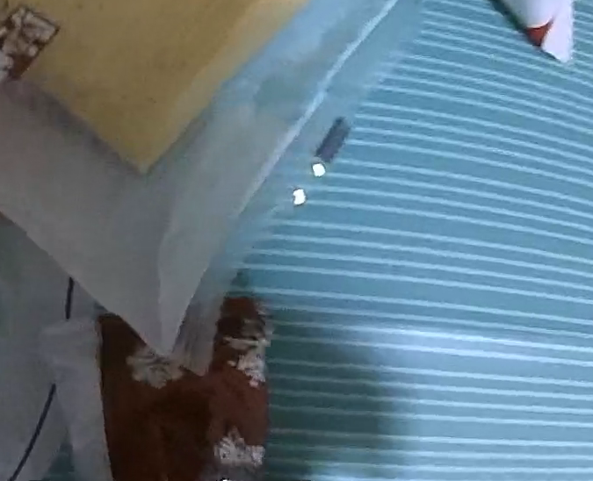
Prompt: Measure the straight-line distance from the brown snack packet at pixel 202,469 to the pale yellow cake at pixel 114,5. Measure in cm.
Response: Around 9.7 cm.

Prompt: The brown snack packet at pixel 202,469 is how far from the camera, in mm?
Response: Around 103 mm.

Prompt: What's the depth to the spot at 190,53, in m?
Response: Around 0.102 m.

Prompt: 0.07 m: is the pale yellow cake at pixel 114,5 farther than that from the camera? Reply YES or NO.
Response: YES.

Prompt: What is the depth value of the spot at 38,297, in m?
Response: Around 0.122 m.

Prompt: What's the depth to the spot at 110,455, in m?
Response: Around 0.101 m.

